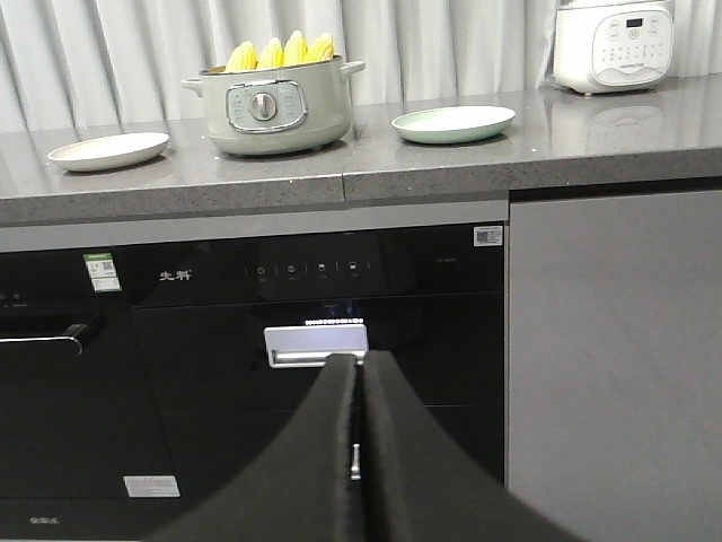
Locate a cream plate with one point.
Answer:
[108, 150]

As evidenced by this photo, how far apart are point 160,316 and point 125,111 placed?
74.5cm

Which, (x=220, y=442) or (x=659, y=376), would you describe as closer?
(x=659, y=376)

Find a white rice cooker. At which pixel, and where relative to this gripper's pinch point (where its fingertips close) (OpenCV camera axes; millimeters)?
[613, 42], offset (473, -427, 936)

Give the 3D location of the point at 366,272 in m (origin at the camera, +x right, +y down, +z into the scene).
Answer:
(0.009, 0.028, 0.837)

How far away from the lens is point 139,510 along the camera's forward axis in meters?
1.082

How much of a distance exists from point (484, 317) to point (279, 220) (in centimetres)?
34.1

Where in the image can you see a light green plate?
(452, 122)

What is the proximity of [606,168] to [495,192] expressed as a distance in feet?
0.463

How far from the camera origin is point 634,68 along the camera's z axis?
1.075 metres

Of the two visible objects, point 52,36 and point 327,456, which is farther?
point 52,36

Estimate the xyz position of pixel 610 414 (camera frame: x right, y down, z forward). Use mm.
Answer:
(399, 256, 900)

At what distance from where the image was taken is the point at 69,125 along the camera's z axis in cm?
145.4

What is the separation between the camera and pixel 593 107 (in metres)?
1.023

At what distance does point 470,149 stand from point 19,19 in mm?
1184

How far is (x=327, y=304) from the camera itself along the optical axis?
865 millimetres

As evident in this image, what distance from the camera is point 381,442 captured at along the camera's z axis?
0.084 m

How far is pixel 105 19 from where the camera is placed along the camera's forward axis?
1.324m

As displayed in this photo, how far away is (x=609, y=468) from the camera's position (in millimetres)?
943

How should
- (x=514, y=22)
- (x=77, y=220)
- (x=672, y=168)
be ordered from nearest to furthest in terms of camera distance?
(x=672, y=168)
(x=77, y=220)
(x=514, y=22)

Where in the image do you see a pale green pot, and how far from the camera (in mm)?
[271, 106], 829 mm
